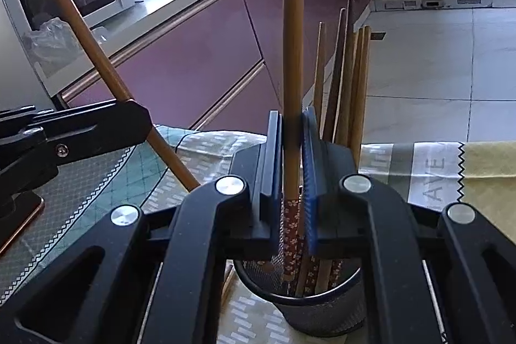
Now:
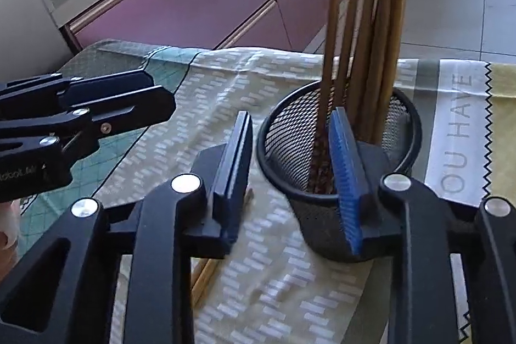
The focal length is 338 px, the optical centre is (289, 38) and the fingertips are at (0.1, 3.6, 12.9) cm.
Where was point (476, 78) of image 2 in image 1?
[449, 160]
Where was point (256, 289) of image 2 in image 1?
out of view
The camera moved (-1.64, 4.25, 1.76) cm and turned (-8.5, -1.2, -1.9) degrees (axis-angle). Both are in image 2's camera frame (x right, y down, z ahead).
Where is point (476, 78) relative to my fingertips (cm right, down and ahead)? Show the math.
In image 1: (449, 160)
Lens distortion: too large to triangulate
Depth by eye ≈ 27.9 cm
Right of the camera ≈ 17.5 cm
Down from the camera ≈ 3.7 cm
Offset = (right, down, depth) - fingertips = (17.5, 3.7, 27.9) - (0.1, 3.6, 12.9) = (17.4, 0.1, 15.0) cm
Between the fingers? no
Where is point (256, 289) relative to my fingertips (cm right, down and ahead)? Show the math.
In image 1: out of view, so can't triangulate
Depth by eye ≈ 18.2 cm
Right of the camera ≈ -2.2 cm
Down from the camera ≈ 17.1 cm
Offset = (right, down, depth) - fingertips = (-2.2, 17.1, 18.2) - (0.1, 3.6, 12.9) = (-2.3, 13.5, 5.3) cm
Between the fingers? no
